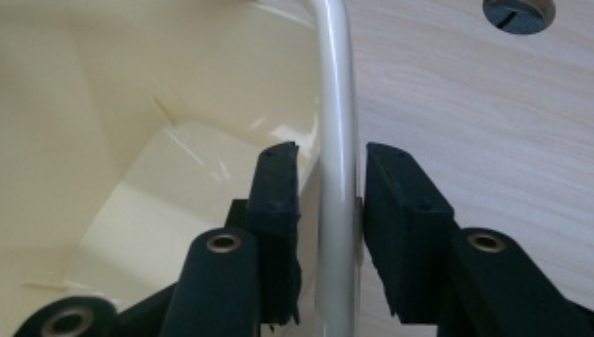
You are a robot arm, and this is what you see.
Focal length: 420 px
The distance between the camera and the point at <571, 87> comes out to 10.6 in.
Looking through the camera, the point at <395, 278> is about 3.2 in away.
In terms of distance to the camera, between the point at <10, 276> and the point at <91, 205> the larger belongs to the point at <91, 205>.
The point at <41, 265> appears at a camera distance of 9.6 in.
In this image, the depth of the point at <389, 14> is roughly 12.2 in.
